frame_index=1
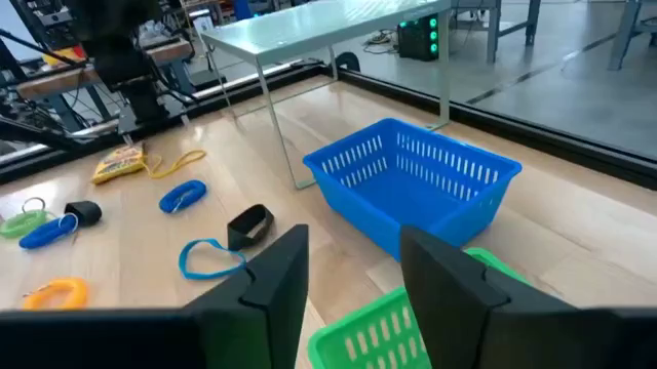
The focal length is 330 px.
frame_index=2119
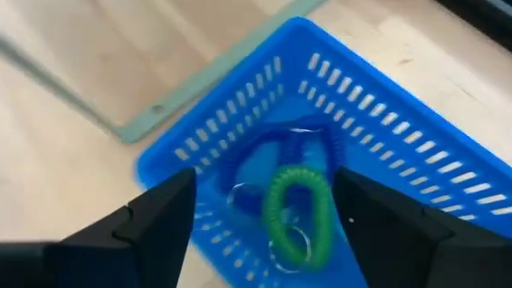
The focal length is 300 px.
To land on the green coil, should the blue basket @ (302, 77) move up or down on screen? down
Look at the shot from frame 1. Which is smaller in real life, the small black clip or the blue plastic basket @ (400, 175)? small black clip
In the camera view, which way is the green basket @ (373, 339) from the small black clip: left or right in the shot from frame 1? right
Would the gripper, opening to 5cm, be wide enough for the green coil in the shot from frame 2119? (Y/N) Y
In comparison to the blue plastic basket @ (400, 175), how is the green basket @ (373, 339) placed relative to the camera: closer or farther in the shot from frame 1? closer
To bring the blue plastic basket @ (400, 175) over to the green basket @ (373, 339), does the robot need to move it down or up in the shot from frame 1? down
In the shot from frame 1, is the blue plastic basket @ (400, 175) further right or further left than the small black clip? right
